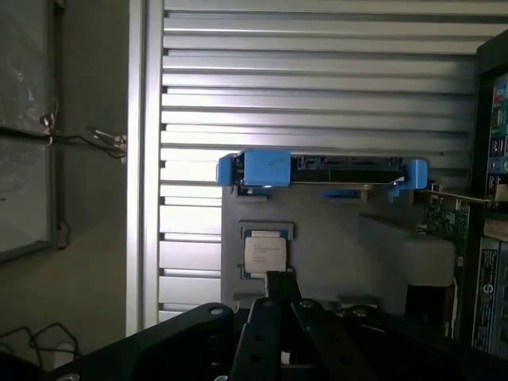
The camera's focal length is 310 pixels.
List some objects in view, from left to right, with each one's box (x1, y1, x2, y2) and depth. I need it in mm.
1. blue and black bracket: [217, 149, 428, 197]; 175 mm
2. green circuit board: [424, 198, 469, 258]; 276 mm

